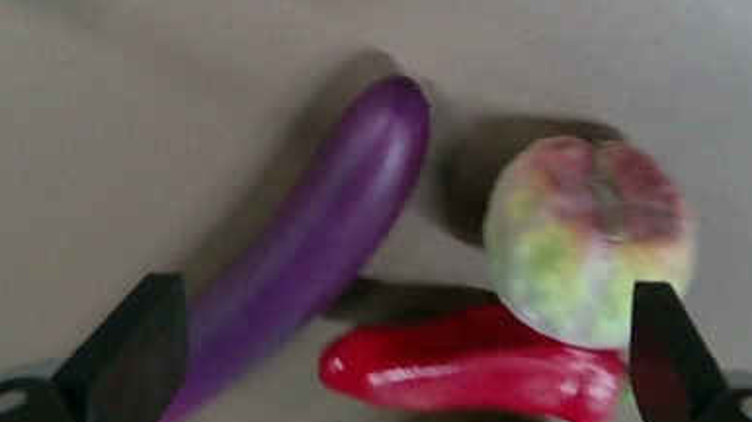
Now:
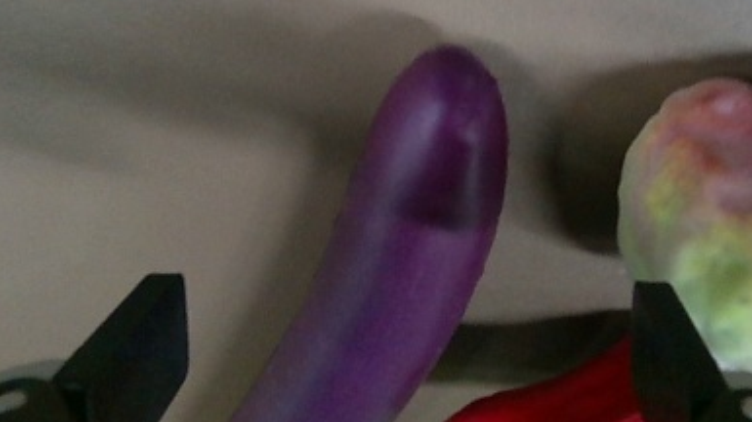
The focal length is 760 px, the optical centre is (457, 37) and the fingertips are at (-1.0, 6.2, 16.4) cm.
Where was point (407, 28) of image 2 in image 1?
[375, 58]
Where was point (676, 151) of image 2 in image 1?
[534, 174]
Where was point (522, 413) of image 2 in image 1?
[394, 339]
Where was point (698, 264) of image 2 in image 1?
[532, 245]
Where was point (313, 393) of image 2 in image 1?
[257, 296]
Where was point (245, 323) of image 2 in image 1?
[203, 245]
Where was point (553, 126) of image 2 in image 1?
[456, 146]
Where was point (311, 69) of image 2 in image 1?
[302, 73]
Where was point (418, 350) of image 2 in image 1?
[334, 282]
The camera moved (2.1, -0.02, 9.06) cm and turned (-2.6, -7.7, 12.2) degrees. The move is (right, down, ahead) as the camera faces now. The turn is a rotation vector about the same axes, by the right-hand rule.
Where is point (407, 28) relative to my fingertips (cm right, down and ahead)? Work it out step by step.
Same point in image 1: (375, 58)
Lens distortion: small
Without the rotation = (375, 58) rotated by (2.6, 7.7, -12.2) degrees = (479, 30)
Shift in x = 479 - 407 = 72 px
Pixels from centre = 479 - 457 = 22 px
Depth = (focal length * move right - pixels from centre * move ahead) / shift = (760 * 2.1 - 22 * 9.06) / 72 = (1596 - 199.32) / 72 = 1396.68 / 72 = 19.4 cm
Right of the camera = (x - centre x) * depth / focal length = (407 - 457) * 19.4 / 760 = -1.3 cm
Down from the camera = (y - centre y) * depth / focal length = (28 - 37) * 19.4 / 760 = -0.2 cm
Offset = (right, down, depth) - fingertips = (-1.3, -0.2, 19.4) - (-1.0, 6.2, 16.4) = (-0.3, -6.4, 3.0) cm
Would closing now pinch that exact spot? no
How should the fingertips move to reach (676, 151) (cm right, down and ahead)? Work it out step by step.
Same point in image 1: (534, 174)
Lens distortion: small
Without the rotation = (534, 174) rotated by (2.6, 7.7, -12.2) degrees = (662, 111)
Shift in y = 111 - 151 = -40 px
Pixels from centre = 111 - 37 = 74 px
Depth = (focal length * move down - pixels from centre * move ahead) / shift = (760 * (-0.02) - 74 * 9.06) / (-40) = (-15.2 - 670.44) / (-40) = -685.64 / (-40) = 17.1 cm
Right of the camera = (x - centre x) * depth / focal length = (676 - 457) * 17.1 / 760 = 4.9 cm
Down from the camera = (y - centre y) * depth / focal length = (151 - 37) * 17.1 / 760 = 2.6 cm
Offset = (right, down, depth) - fingertips = (4.9, 2.6, 17.1) - (-1.0, 6.2, 16.4) = (5.9, -3.6, 0.7) cm
Would closing now pinch that exact spot? no
